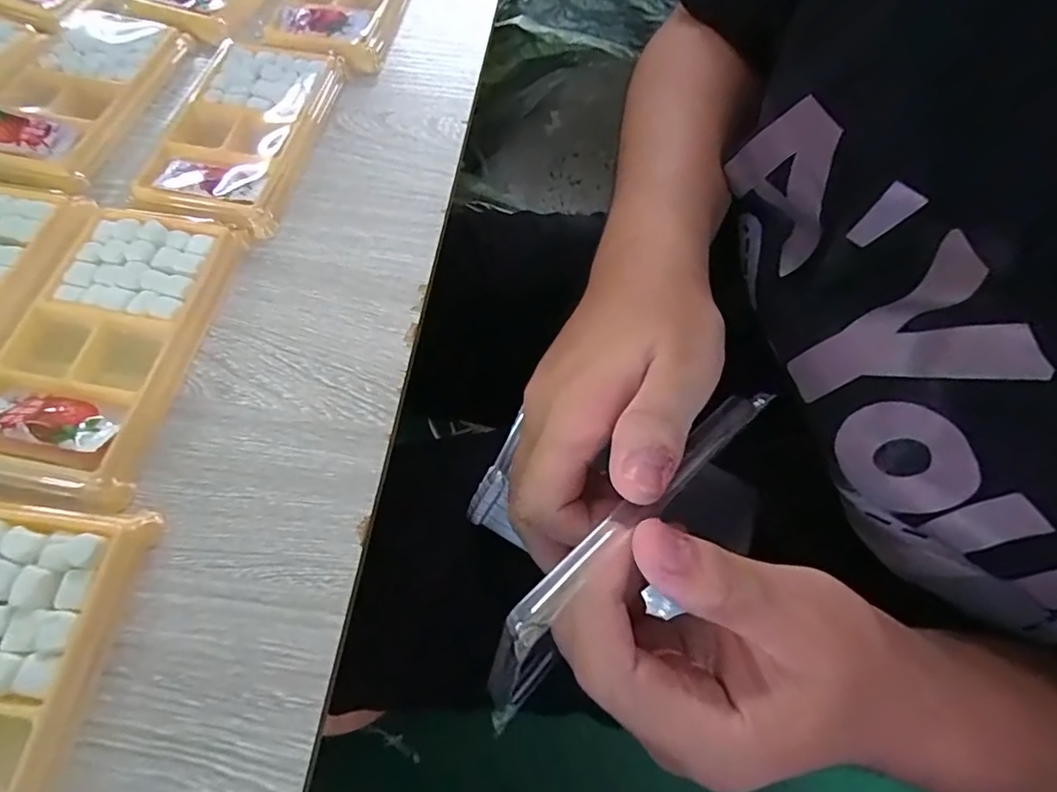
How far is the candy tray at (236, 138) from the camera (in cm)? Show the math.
Endpoints: (279, 48), (199, 217)
Real size ≈ 10.3 cm
Apparent size = √((279 - 199)² + (217 - 48)²) = 187 px
Focal length ≈ 550 px
Distance = focal length × real size / apparent size = 550 × 10.3 / 187 = 30.3 cm
